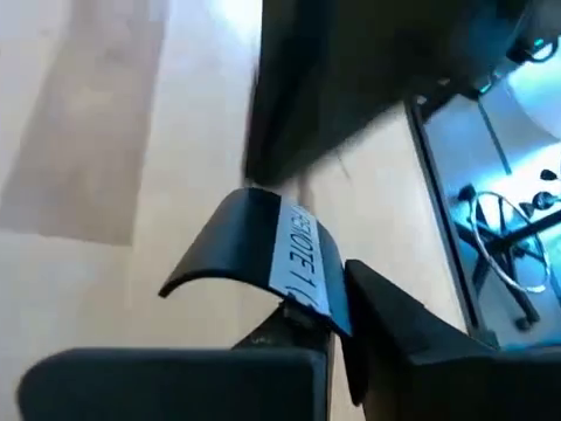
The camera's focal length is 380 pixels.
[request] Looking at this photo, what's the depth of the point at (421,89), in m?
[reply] I'd say 0.11 meters.
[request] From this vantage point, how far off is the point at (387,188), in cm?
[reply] The depth is 23 centimeters.
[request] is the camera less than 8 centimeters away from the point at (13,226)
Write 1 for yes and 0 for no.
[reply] 0
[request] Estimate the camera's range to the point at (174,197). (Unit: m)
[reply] Roughly 0.17 meters.
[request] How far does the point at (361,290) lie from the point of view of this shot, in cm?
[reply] 8 centimeters or so.
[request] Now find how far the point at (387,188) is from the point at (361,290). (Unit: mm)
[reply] ~161 millimeters
